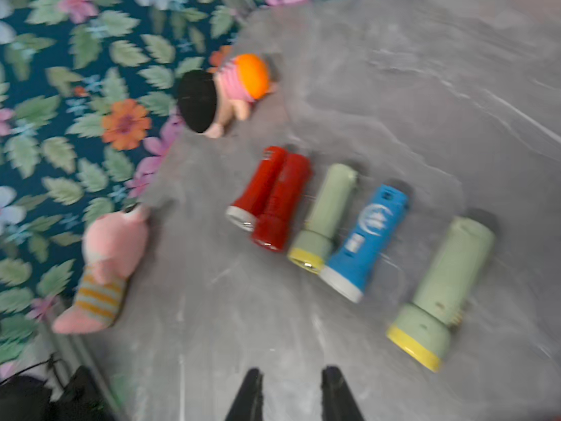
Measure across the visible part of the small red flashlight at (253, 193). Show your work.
Real span ≈ 12.3 cm
Opposite edges: (237, 225), (279, 146)
Span in pixels = √((279 - 237)² + (225 - 146)²) = 89 px
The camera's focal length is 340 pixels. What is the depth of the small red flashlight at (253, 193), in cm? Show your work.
Depth = focal length × real span / span in pixels = 340 × 12.3 / 89 = 47.0 cm
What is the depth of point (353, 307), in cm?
35.8
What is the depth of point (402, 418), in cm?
29.1
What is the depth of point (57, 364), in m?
0.595
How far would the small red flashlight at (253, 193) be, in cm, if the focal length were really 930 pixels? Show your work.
Depth = focal length × real span / span in pixels = 930 × 12.3 / 89 = 128.5 cm
